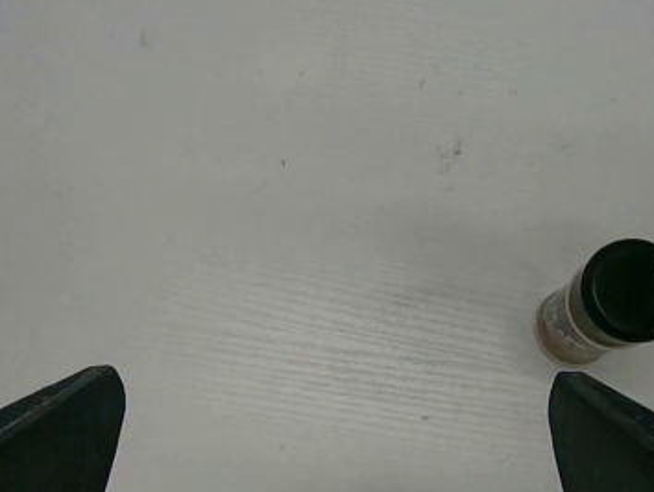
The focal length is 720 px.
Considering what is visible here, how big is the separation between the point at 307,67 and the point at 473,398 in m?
0.206

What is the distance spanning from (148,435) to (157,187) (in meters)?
0.135

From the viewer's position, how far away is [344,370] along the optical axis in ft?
1.220

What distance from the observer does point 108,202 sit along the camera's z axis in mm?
409

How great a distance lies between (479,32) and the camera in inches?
16.40

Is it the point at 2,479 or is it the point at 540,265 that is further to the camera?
the point at 540,265

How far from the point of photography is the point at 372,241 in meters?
0.389

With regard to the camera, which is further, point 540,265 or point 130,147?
point 130,147

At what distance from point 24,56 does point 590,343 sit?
0.354 m

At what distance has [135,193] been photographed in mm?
409

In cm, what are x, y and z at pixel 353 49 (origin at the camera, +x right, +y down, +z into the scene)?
(1.6, -11.1, 42.1)

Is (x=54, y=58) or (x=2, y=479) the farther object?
(x=54, y=58)

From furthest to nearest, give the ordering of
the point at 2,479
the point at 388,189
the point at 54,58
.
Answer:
the point at 54,58 > the point at 388,189 > the point at 2,479

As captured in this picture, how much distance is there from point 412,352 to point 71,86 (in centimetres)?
24.9

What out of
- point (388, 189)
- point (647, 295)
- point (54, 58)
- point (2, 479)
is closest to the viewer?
point (2, 479)

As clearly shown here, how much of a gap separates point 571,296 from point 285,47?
0.748 feet

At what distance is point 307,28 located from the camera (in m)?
0.427

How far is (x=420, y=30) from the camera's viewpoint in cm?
42.0

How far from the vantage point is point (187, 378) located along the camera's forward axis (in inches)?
14.90

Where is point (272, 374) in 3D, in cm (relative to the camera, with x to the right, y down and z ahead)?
(-2.8, 6.7, 37.5)

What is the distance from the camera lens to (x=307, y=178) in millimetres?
402

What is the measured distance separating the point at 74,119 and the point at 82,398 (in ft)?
1.078

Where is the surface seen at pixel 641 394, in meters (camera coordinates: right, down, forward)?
(0.160, 0.076, 0.355)
